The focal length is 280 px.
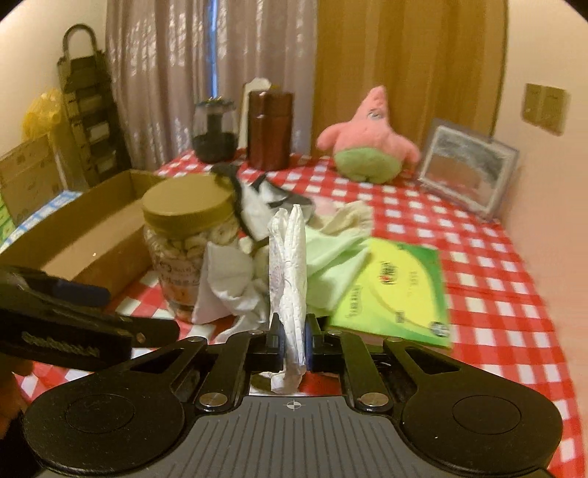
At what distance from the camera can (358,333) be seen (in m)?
0.185

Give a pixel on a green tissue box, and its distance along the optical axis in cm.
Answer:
[397, 291], 21.0 cm

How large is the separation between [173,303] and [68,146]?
2.036 meters

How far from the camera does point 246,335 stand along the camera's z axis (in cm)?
10.1

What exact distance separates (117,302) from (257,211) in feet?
0.700

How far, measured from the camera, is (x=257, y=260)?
0.960 ft

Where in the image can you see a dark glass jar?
(215, 129)

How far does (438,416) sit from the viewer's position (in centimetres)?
5.0

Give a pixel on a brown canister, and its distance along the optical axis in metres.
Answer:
(270, 129), 0.585 metres

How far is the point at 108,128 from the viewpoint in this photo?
1.744 meters

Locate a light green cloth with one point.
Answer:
[331, 265]

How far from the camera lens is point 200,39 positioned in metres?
1.236

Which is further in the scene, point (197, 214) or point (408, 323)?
point (197, 214)

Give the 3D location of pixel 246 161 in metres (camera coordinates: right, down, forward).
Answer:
(-0.121, -0.237, 0.682)

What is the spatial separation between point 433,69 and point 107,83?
2.351m

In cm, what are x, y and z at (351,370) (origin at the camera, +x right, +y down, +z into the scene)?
(1.7, 3.4, 7.4)

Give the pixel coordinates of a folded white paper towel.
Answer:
[289,265]

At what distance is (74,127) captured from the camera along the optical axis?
1381mm

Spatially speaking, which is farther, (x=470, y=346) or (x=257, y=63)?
(x=257, y=63)

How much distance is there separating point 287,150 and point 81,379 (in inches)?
25.44

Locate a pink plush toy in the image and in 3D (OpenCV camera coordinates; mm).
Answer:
(368, 145), at (158, -227, 537)

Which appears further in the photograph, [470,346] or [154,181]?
[154,181]

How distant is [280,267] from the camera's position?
159mm
